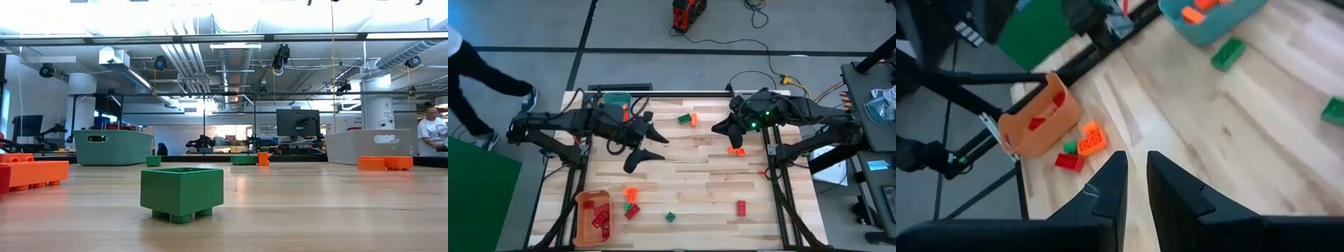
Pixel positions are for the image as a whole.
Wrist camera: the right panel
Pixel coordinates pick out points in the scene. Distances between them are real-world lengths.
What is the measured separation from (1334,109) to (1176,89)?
0.859 feet

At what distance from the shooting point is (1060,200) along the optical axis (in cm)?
57.5

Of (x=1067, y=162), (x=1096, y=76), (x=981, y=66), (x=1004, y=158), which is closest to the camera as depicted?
(x=1067, y=162)

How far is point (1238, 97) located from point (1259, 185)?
16.0 cm

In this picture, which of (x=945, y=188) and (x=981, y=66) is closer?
(x=945, y=188)

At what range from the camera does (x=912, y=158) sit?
2.281 ft

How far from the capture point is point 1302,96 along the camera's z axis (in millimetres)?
423

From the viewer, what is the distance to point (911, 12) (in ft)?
0.66

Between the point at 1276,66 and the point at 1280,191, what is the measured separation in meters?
0.22

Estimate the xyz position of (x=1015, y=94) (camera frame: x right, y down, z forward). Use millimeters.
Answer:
(-337, -102, 850)

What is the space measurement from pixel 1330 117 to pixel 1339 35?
0.16 m

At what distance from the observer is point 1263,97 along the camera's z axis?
453mm

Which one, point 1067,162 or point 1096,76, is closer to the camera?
point 1067,162

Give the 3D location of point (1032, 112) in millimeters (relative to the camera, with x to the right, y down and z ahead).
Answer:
(-233, -37, 711)

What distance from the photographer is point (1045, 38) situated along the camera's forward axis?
1.65 meters

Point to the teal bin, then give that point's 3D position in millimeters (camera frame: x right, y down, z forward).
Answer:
(1249, 7), at (255, -235, 517)

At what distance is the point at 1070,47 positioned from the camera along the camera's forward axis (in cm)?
81.7

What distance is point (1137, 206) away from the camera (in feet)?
1.58
